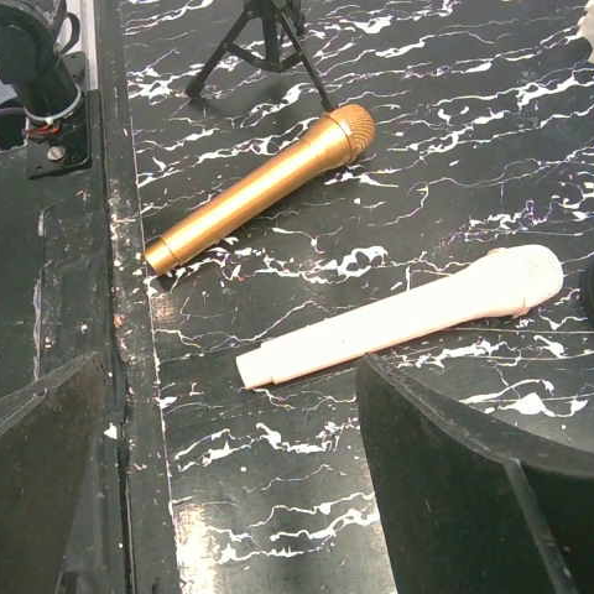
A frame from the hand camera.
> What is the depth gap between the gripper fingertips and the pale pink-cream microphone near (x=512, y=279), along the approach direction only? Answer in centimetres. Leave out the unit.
14.3
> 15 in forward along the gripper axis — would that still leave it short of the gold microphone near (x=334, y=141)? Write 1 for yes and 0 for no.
0
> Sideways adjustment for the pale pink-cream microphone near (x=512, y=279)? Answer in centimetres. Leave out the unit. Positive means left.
-19.2
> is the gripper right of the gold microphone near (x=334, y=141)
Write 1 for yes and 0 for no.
0
